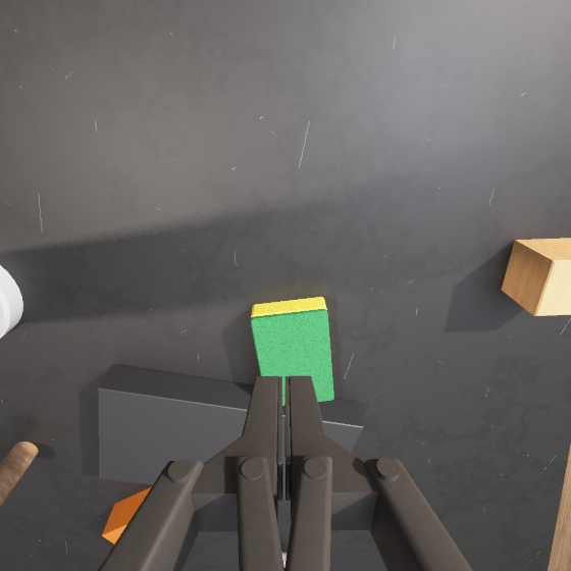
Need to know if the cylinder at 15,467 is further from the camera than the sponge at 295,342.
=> Yep.
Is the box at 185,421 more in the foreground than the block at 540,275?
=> Nope.
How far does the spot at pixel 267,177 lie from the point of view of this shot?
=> 27 cm.
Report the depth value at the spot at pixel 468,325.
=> 34 cm.
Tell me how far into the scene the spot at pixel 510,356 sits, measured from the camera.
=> 35 cm.
